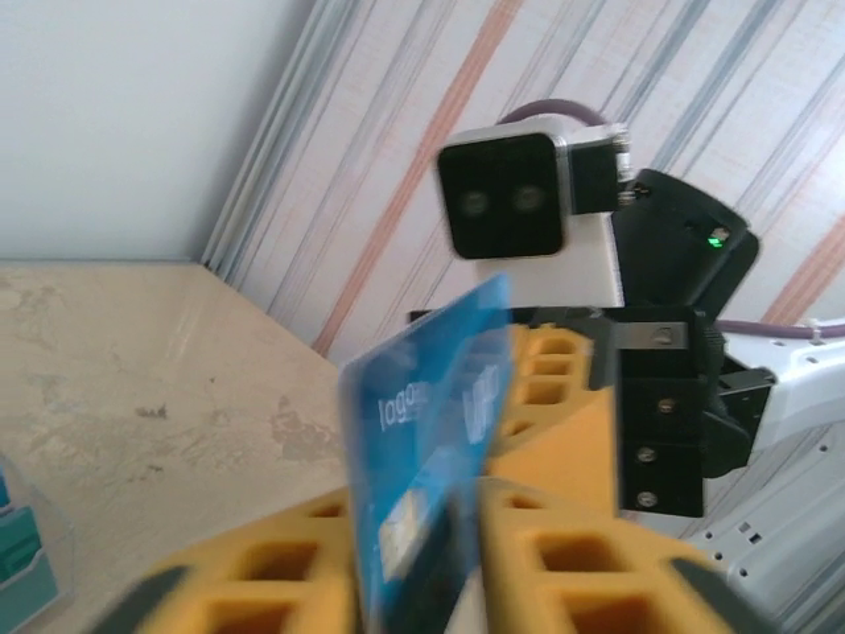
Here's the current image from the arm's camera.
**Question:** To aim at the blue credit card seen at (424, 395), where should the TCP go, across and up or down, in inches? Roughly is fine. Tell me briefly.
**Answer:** Just 0 inches to the right and 1 inch up.

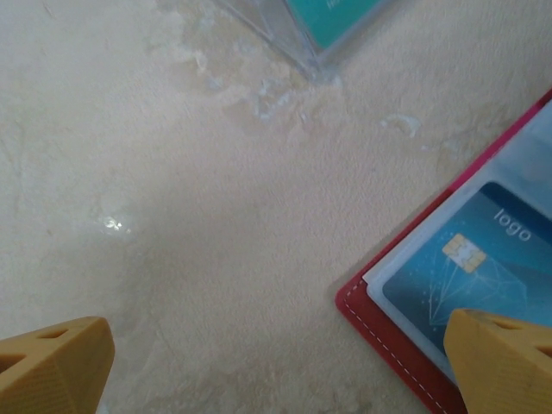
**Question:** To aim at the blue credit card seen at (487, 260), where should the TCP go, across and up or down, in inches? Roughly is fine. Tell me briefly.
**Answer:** Just 3 inches to the right and 0 inches up.

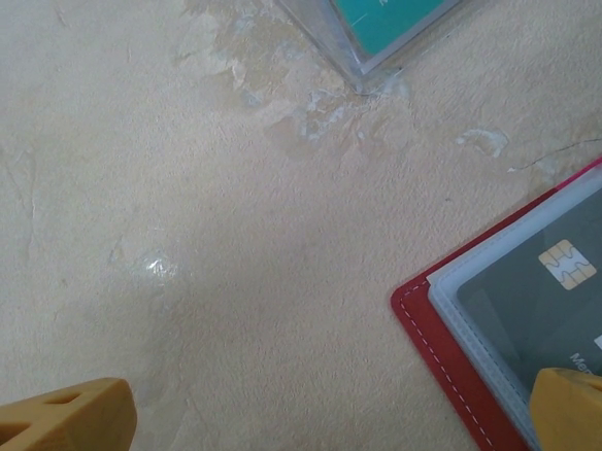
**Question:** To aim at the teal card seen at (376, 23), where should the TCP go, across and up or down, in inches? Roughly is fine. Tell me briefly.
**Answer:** Just 1 inch to the right and 3 inches up.

